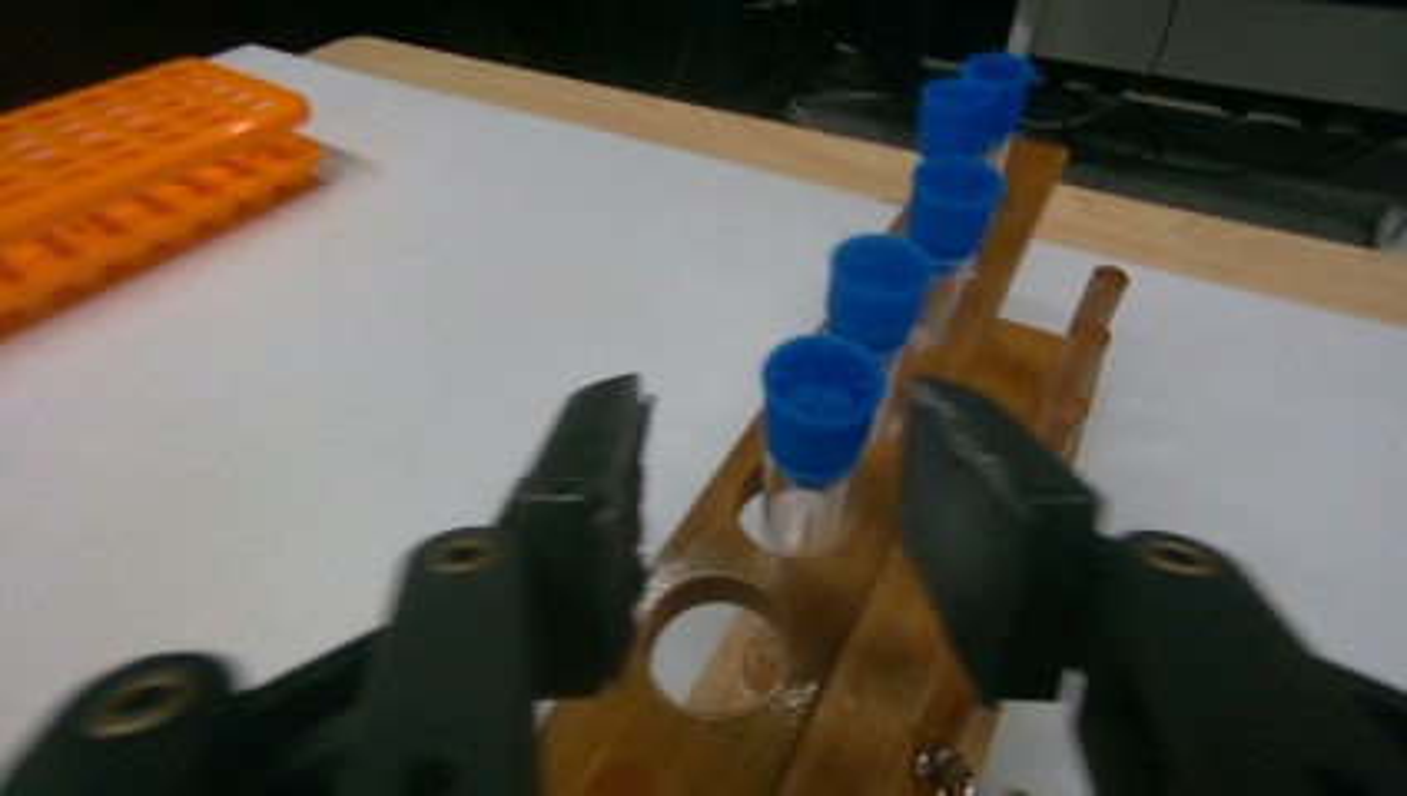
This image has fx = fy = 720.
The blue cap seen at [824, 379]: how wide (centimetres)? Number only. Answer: 1.2
